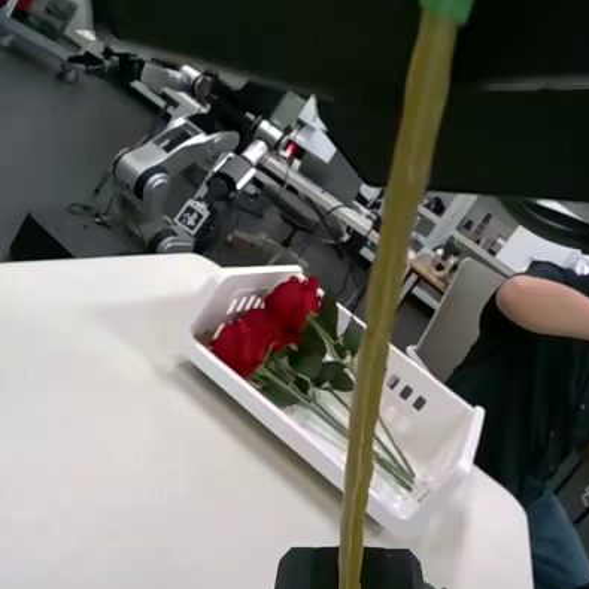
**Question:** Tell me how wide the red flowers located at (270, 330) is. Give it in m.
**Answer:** Approximately 0.066 meters.

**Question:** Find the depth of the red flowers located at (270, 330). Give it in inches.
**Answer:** About 29.5 inches from the camera.

